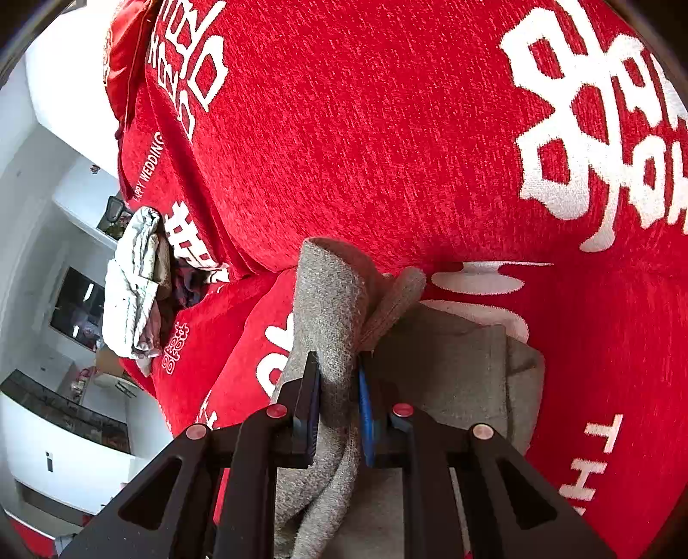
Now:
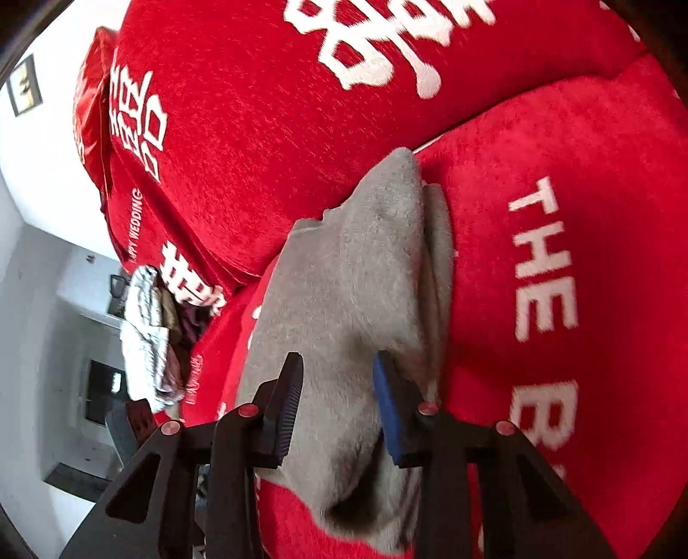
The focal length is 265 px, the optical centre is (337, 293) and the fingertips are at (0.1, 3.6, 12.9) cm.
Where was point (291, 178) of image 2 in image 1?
[378, 237]
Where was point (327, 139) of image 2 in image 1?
[454, 227]
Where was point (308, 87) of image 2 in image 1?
[478, 163]
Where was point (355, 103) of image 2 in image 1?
[517, 216]
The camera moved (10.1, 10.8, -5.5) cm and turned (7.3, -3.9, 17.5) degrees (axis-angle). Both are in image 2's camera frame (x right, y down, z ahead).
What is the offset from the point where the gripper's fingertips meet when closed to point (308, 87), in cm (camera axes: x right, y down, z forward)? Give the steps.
Same point in image 1: (478, 163)
Lens distortion: too large to triangulate
Depth ≈ 19.9 cm
Right of the camera ≈ -2.8 cm
Down from the camera ≈ -19.9 cm
From the fingertips = (right, down, depth) − fingertips = (-2.8, -19.9, 19.9) − (0.1, 3.6, 12.9) = (-2.9, -23.5, 7.0) cm
Between the fingers? no
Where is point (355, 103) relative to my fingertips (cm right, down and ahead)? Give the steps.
Same point in image 1: (517, 216)
Lens distortion: too large to triangulate
Depth ≈ 20.5 cm
Right of the camera ≈ 1.7 cm
Down from the camera ≈ -18.1 cm
From the fingertips = (right, down, depth) − fingertips = (1.7, -18.1, 20.5) − (0.1, 3.6, 12.9) = (1.6, -21.7, 7.6) cm
Between the fingers? no
